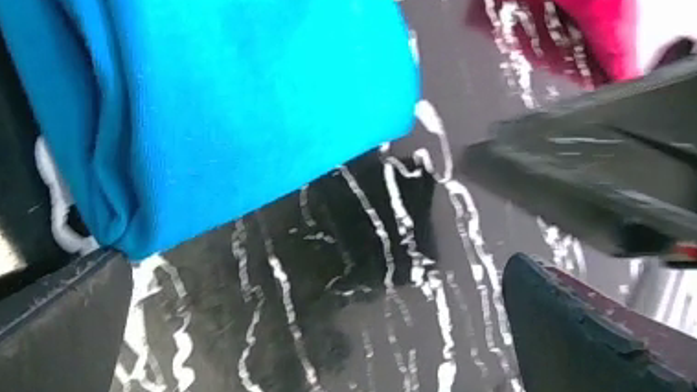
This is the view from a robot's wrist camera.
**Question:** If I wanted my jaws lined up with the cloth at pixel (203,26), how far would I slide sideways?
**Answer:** 0.023 m to the left

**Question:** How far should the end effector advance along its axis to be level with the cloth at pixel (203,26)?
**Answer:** 0.040 m

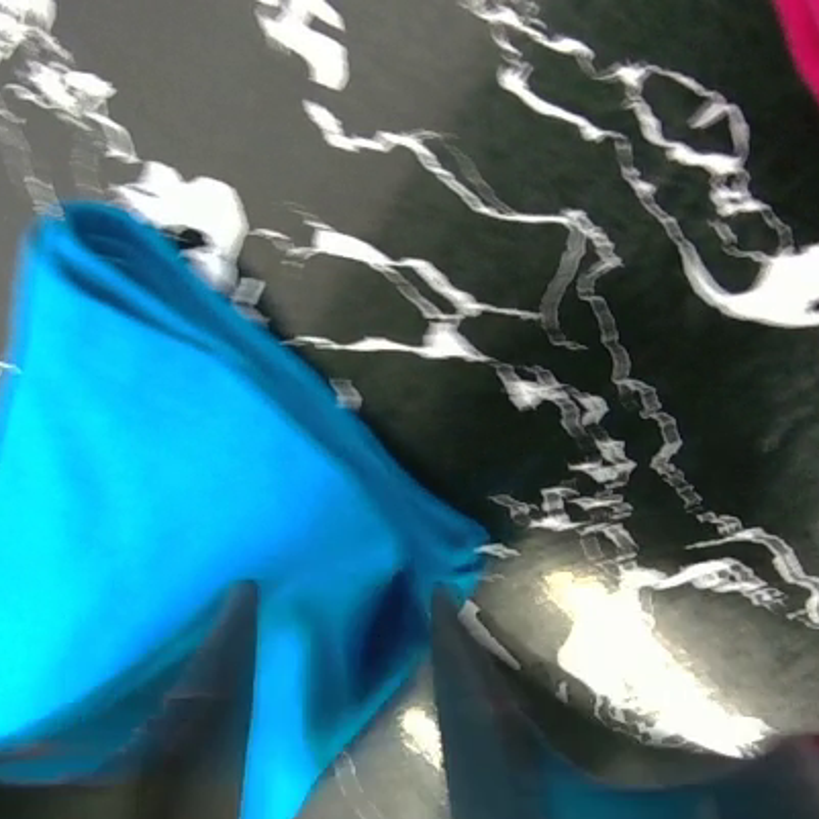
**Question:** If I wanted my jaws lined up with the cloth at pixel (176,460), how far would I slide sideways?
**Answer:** 0.041 m to the left

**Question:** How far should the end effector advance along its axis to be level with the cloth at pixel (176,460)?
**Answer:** 0.054 m

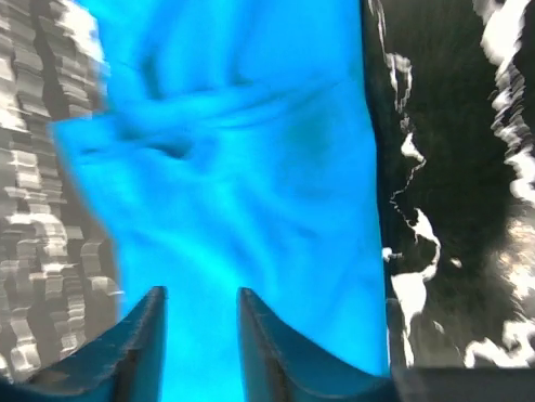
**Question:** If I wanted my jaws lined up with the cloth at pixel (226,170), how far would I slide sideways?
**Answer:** 0.012 m to the right

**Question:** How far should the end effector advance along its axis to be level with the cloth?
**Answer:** 0.080 m

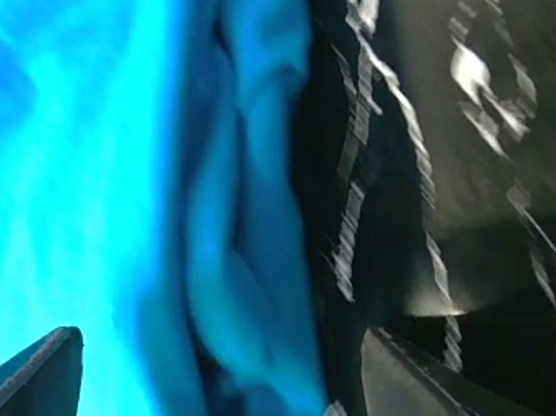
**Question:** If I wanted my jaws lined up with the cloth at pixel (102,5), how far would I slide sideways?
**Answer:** 0.029 m to the left

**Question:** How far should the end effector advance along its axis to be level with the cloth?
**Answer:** 0.070 m

